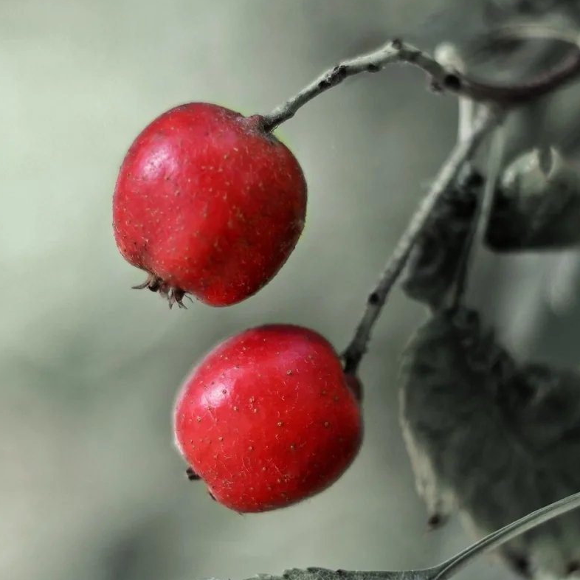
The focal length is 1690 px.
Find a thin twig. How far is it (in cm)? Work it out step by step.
Position in the image: (412, 237)
Endpoints: (343, 364), (488, 108)
Apparent size = sqrt((488 - 343)**2 + (364 - 108)**2) = 294 px
True size ~ 2.4 cm
Depth = focal length * true size / apparent size = 1690 * 2.4 / 294 = 13.8 cm
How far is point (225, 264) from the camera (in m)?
0.124
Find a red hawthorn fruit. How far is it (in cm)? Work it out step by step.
Position in the image: (206, 204)
Endpoints: (200, 103), (214, 305)
Apparent size = sqrt((214 - 200)**2 + (305 - 103)**2) = 202 px
True size ~ 1.5 cm
Depth = focal length * true size / apparent size = 1690 * 1.5 / 202 = 12.5 cm
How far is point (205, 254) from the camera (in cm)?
12.3
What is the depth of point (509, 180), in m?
0.156
